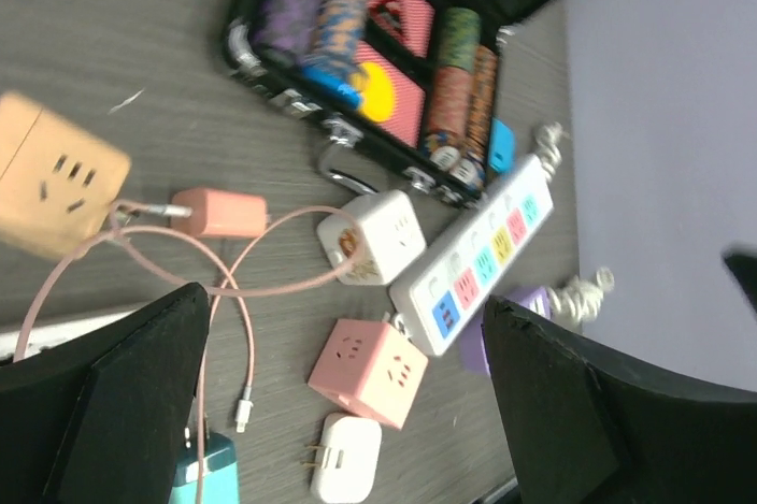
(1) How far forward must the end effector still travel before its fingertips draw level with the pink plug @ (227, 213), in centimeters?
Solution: About 10.8 cm along the axis.
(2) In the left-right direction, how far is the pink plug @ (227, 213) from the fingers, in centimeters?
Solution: From here, 7.2 cm to the left.
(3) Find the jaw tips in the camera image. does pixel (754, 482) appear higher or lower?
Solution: Pixel (754, 482) is lower in the camera image.
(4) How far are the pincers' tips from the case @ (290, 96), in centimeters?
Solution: Estimated at 21.7 cm.
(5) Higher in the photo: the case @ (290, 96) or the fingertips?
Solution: In the photo, the case @ (290, 96) appears higher than the fingertips.
